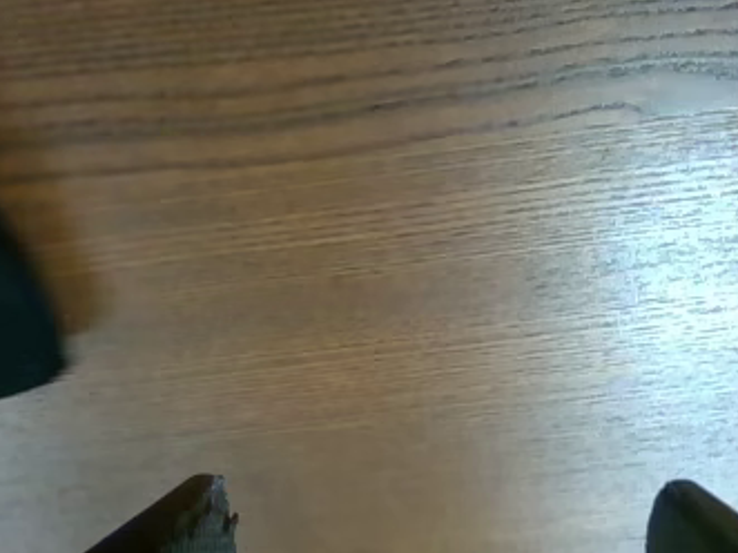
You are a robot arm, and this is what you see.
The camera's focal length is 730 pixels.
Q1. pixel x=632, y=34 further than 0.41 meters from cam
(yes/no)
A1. No

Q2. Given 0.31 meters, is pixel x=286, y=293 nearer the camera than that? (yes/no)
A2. Yes

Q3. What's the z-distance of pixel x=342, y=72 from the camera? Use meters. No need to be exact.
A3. 0.19 meters

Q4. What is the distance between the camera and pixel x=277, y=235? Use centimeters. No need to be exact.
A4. 21 centimeters

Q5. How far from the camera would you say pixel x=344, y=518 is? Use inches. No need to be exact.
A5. 11 inches

